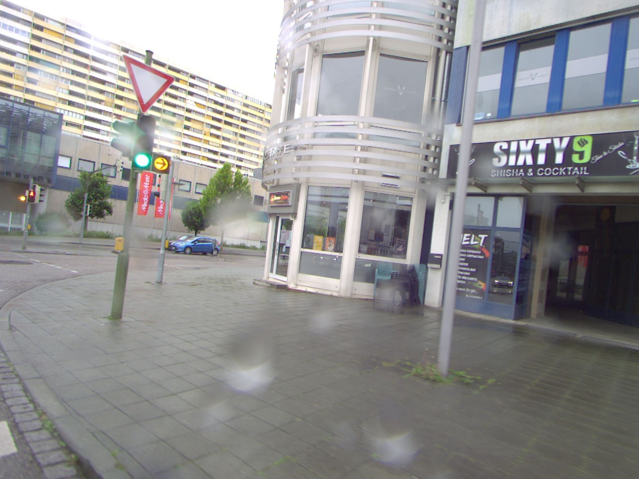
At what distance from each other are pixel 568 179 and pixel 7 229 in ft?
177

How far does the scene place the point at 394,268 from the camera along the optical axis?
1173 cm

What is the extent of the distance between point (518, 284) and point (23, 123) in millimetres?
46266

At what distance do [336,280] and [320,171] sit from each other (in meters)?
3.27

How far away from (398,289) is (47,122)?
43.6 metres

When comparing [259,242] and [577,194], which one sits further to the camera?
[259,242]

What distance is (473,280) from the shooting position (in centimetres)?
1021

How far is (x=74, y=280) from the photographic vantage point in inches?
410

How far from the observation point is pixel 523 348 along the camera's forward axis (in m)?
6.48

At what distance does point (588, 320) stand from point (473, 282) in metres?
4.85

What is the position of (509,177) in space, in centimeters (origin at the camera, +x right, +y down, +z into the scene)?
(429, -134, 873)

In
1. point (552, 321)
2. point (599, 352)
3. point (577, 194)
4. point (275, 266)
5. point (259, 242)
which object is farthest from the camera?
point (259, 242)

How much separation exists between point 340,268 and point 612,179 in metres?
7.00

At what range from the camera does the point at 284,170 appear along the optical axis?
536 inches

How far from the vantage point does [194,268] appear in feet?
61.5

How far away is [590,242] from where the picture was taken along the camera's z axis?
15.6 m

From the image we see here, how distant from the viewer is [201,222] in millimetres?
53844

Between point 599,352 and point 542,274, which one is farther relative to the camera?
point 542,274

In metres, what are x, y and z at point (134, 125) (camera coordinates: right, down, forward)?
(-2.94, -1.74, 6.46)

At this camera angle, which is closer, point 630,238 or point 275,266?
point 275,266

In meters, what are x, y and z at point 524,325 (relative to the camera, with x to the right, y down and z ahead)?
(4.80, 1.94, 8.95)

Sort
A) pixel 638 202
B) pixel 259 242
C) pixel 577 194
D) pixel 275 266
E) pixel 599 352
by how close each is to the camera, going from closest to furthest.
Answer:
pixel 599 352
pixel 577 194
pixel 638 202
pixel 275 266
pixel 259 242

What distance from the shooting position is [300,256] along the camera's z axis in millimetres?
12284
